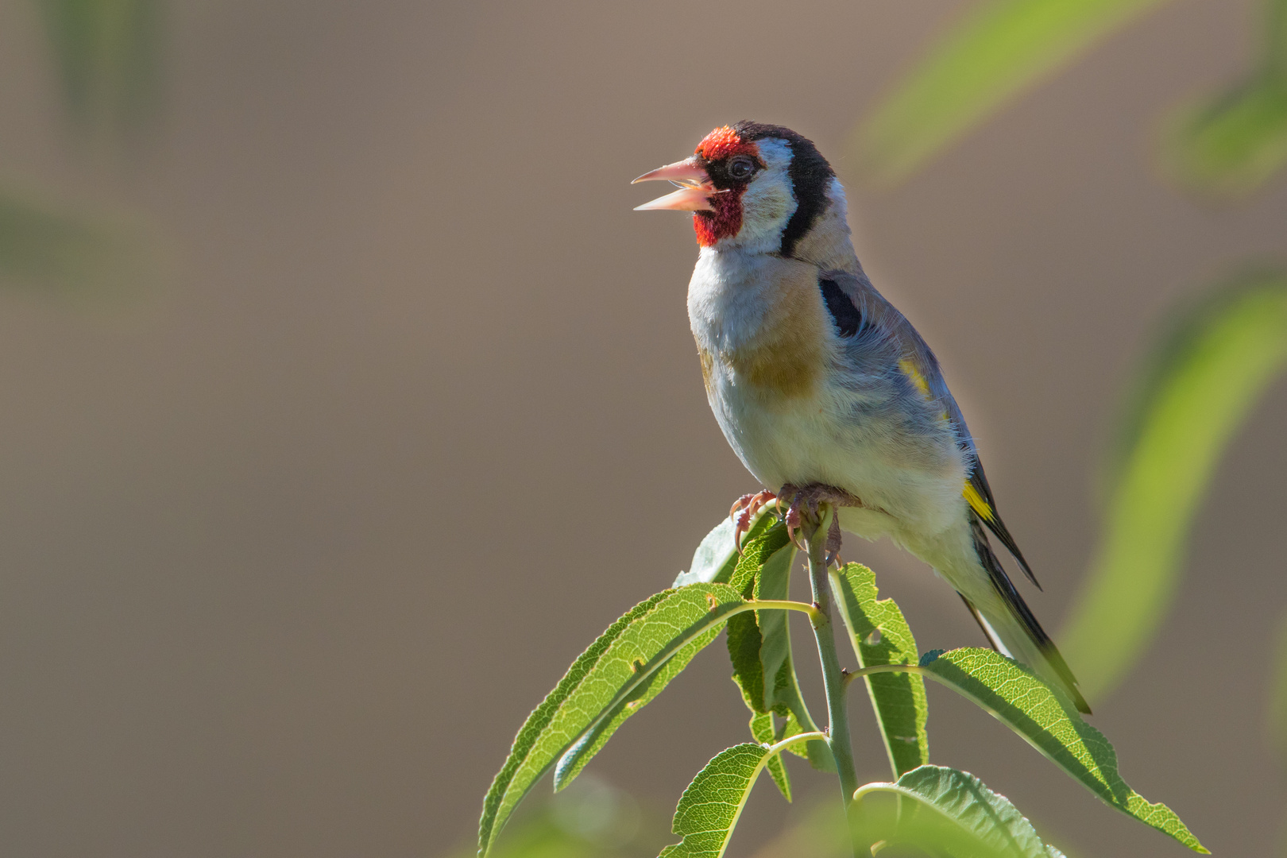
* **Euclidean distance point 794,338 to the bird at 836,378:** 1.0 centimetres.
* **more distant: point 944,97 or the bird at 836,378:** The bird at 836,378.
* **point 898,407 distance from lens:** 30.9 centimetres.
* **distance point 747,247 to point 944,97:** 18.9 centimetres.
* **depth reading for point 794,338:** 30.3 centimetres.
